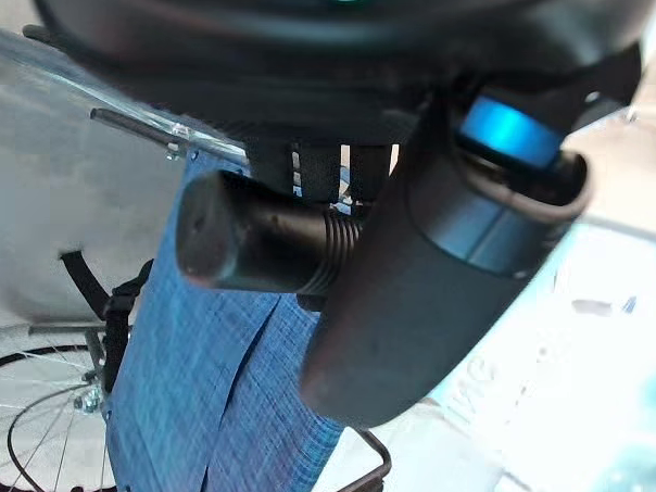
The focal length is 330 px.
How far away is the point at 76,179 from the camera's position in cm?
65.0

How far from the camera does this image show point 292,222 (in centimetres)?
9.1

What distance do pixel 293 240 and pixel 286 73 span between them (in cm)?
4.5

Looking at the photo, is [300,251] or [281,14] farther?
[300,251]

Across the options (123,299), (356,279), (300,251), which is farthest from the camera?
(123,299)

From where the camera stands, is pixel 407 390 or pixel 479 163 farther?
pixel 407 390

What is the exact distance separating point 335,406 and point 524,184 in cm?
6.9

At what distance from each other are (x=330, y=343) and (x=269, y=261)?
1.04 inches

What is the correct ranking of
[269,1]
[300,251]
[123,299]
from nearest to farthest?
[269,1] → [300,251] → [123,299]

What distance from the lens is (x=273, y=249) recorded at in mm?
85

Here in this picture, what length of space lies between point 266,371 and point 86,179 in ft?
2.035

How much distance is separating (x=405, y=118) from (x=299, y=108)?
0.065 ft

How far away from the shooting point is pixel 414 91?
0.179 ft

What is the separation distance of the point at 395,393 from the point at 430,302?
0.029 m

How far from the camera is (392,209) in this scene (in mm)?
62

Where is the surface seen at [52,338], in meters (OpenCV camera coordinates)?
(-0.541, 0.182, 0.673)

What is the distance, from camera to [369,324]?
70mm

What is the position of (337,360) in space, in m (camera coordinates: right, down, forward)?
(0.002, 0.027, 0.078)

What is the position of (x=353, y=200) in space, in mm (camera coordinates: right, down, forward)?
(11, -19, 135)

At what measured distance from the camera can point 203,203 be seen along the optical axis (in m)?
0.088

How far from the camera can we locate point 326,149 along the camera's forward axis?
4.40 inches

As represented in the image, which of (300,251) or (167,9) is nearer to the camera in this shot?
(167,9)

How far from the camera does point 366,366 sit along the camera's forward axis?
2.96 inches
